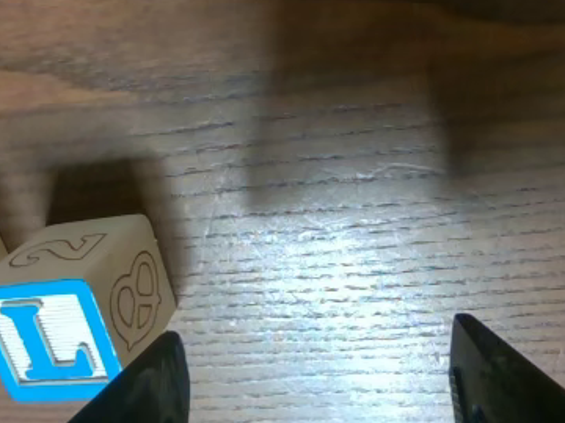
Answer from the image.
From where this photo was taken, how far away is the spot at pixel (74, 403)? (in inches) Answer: 6.4 in
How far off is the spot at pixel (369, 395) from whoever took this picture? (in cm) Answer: 14.2 cm
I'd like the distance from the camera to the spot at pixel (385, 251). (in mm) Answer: 122 mm
